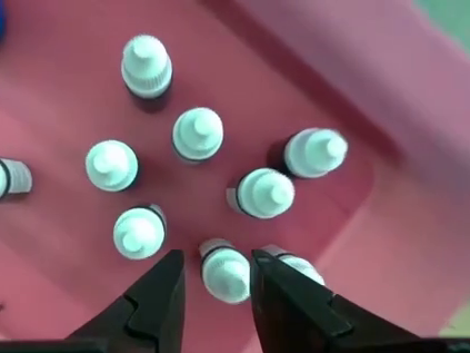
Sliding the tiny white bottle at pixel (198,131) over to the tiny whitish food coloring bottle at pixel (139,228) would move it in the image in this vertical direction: down.
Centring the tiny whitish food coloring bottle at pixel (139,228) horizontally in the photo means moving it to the right.
